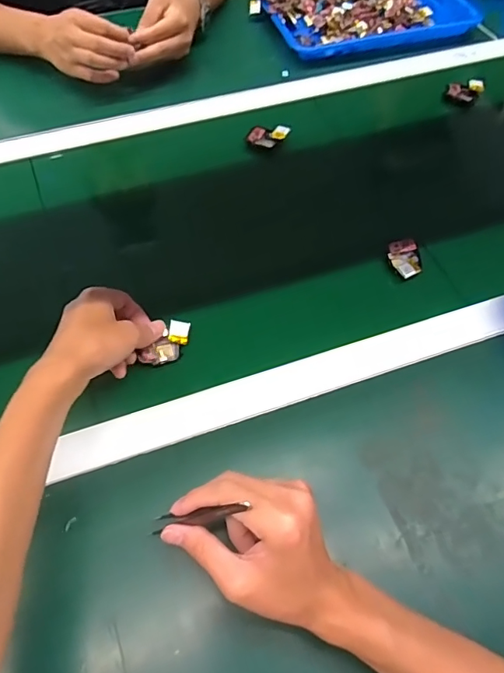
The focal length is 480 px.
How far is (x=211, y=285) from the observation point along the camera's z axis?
66.5 cm

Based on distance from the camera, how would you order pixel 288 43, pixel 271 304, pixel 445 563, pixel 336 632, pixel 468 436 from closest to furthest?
pixel 336 632
pixel 445 563
pixel 468 436
pixel 271 304
pixel 288 43

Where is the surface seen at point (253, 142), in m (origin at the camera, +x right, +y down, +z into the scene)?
(0.000, -0.258, 0.650)

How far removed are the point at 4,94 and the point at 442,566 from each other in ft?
3.07

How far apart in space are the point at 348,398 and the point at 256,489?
169 mm

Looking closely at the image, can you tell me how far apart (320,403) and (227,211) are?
322mm

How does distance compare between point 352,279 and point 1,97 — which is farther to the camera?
point 1,97

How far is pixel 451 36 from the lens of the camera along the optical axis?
80.3cm

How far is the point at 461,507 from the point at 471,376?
13.2cm

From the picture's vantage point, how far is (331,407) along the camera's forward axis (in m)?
0.45

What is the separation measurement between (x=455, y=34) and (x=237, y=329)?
0.60 metres

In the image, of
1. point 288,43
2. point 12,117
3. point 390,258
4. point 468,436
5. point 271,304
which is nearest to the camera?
point 468,436

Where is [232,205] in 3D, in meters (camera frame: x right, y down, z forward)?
(-0.028, -0.175, 0.650)

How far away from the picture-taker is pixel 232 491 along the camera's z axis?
316 millimetres

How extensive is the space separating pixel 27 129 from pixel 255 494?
2.675 ft

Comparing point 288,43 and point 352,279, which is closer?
point 352,279

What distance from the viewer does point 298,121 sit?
67.4cm

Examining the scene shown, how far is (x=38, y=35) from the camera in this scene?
67.4 centimetres

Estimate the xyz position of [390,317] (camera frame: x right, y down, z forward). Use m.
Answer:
(0.162, -0.021, 0.568)

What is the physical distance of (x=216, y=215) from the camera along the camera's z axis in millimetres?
655

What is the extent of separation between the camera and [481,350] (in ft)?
1.60

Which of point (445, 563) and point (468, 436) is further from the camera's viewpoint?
point (468, 436)

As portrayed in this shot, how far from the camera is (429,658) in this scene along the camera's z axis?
309mm
